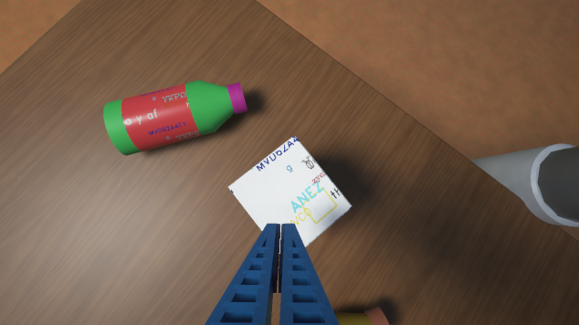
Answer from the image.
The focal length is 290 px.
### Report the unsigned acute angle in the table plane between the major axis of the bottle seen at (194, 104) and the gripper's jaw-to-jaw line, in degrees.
18

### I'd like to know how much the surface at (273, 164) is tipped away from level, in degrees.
0

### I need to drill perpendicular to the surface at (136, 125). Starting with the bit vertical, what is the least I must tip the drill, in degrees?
21

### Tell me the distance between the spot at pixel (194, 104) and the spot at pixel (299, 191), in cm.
13.9

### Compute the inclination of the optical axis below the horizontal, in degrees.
82

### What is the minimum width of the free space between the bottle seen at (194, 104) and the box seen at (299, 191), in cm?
6.0

